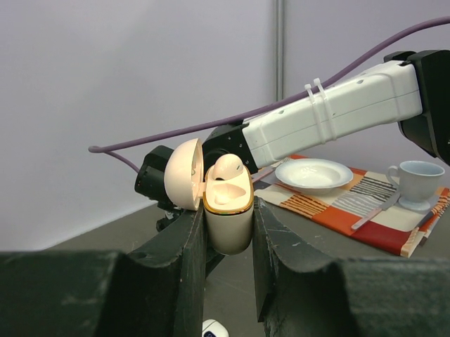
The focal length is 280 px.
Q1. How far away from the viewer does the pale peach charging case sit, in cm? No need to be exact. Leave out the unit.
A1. 12

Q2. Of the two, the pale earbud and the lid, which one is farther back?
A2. pale earbud

